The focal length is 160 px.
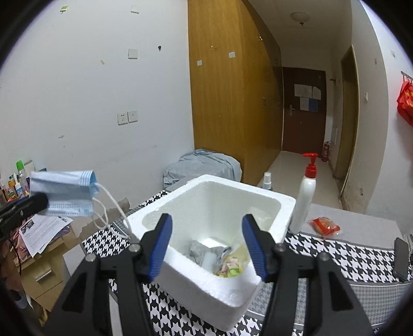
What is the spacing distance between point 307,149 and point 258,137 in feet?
7.420

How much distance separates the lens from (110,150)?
3.177 ft

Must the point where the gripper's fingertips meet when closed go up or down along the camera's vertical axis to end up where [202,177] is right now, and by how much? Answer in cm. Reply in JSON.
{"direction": "up", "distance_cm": 3.4}

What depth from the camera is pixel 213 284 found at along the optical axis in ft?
0.342

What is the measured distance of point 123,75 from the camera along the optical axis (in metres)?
0.875

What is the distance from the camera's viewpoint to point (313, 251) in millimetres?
273

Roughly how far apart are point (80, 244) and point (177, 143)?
1.315 metres

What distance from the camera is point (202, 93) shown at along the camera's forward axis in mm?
1426

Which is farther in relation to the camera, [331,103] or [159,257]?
[331,103]

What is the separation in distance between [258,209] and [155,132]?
123.5 cm

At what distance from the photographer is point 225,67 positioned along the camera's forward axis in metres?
1.185

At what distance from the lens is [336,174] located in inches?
80.55

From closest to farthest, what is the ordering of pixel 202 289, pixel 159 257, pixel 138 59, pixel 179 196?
pixel 159 257
pixel 202 289
pixel 179 196
pixel 138 59

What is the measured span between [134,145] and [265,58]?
199.9 centimetres

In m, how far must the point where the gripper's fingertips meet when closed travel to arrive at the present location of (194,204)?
0.143

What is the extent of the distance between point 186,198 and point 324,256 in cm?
21.6

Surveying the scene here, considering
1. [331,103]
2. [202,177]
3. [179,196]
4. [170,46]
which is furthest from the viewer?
[331,103]

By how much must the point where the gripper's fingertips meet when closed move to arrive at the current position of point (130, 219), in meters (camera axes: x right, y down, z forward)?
(-0.101, 0.020, 0.054)

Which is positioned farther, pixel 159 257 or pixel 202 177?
pixel 202 177

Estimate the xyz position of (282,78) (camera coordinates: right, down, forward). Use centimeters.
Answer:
(171.1, -221.8, 278.7)

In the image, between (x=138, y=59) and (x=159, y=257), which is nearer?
(x=159, y=257)

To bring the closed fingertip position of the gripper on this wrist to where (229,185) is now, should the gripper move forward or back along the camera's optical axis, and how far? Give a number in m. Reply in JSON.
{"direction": "forward", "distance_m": 0.127}

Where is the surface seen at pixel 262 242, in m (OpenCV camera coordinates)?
(0.032, 0.038, 0.081)

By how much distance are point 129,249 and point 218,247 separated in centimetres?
22.2

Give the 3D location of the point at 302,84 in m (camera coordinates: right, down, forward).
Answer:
(2.136, -2.047, 2.618)

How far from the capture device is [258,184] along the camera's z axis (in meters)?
2.107

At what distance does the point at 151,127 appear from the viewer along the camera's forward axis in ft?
3.990
